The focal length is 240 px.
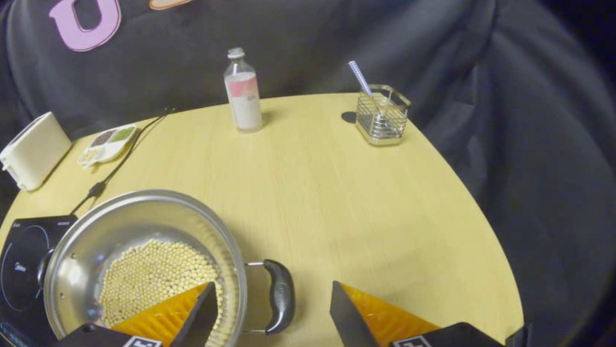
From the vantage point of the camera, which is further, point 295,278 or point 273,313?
point 295,278

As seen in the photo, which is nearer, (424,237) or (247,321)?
(247,321)

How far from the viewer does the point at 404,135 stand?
18.96 inches

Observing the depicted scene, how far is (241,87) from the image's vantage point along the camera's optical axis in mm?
407

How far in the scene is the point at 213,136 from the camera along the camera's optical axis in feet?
1.567

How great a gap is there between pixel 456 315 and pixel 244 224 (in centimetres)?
31.8

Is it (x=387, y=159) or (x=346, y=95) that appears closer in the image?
(x=387, y=159)

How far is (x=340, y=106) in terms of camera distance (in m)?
0.583

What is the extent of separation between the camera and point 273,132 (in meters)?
0.486

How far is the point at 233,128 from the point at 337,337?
0.479 meters

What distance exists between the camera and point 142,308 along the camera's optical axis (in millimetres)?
196

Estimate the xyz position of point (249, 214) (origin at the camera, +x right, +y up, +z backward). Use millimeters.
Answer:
(-82, -65, -324)

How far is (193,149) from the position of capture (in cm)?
44.3

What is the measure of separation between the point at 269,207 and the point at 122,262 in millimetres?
243

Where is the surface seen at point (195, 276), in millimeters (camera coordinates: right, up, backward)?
(-137, -144, -245)

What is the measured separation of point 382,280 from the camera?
247 millimetres

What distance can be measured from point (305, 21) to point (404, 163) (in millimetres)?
419

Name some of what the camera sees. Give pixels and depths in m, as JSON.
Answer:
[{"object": "pot", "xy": [145, 274], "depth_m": 0.235}]
